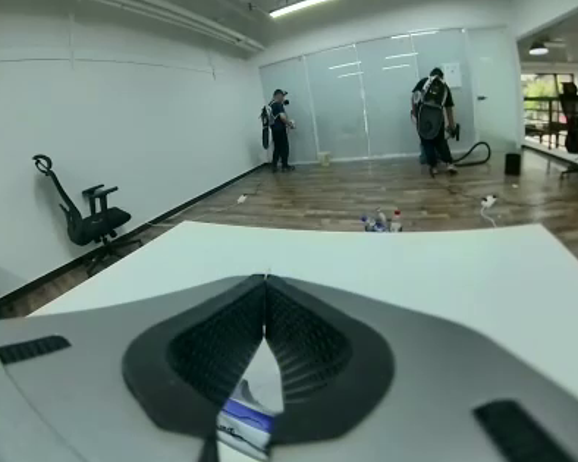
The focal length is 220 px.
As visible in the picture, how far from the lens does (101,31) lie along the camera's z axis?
1.32m

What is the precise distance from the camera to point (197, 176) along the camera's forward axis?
3109 mm

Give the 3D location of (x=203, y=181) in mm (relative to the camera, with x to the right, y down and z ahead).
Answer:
(-1333, -739, 3219)

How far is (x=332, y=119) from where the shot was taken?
3.97 metres

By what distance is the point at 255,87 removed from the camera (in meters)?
4.21

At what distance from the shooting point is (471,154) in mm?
3369

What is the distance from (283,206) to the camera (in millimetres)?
2637

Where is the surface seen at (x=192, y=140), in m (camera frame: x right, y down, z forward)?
(-1.446, -1.322, 2.928)

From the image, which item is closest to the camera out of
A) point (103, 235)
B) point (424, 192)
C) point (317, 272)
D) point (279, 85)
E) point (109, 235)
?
point (317, 272)

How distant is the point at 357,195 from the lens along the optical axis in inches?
101.88

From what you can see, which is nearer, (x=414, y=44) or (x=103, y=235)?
(x=103, y=235)

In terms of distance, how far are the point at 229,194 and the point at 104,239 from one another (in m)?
1.94

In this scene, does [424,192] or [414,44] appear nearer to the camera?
[424,192]

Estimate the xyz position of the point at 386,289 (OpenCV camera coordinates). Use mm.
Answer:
(138, 87, 316)

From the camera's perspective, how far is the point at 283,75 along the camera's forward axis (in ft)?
12.67

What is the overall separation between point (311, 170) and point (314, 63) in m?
2.19

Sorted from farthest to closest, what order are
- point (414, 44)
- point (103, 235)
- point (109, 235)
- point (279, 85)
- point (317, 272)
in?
point (279, 85) > point (414, 44) > point (109, 235) > point (103, 235) > point (317, 272)

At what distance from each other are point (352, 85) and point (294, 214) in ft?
9.87

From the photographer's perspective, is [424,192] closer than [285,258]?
No

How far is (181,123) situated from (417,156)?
163.37 inches

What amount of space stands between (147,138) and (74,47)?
4.541ft

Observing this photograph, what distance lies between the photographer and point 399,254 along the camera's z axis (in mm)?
375

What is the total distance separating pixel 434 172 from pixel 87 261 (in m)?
4.43
